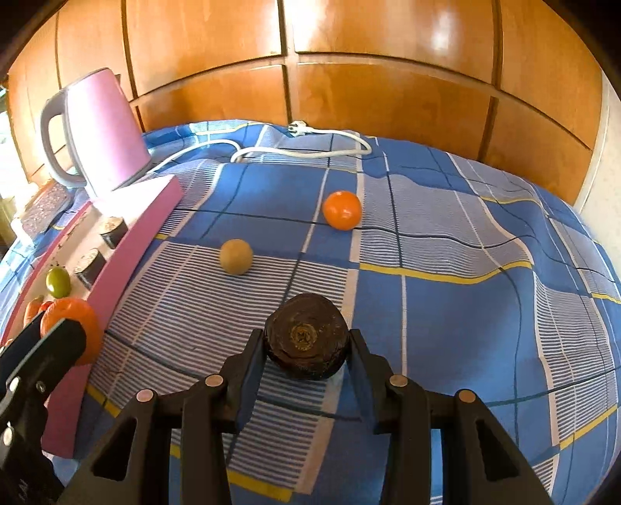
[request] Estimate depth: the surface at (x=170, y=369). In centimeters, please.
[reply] 12.2 centimeters.
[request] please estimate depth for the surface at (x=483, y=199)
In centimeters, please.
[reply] 24.7 centimeters.
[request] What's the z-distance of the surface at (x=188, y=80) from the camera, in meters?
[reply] 0.335 meters.
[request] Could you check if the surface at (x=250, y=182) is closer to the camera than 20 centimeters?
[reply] No.
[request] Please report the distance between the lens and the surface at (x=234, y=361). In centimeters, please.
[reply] 9.1 centimeters.
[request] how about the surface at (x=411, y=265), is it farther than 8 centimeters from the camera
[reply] Yes.
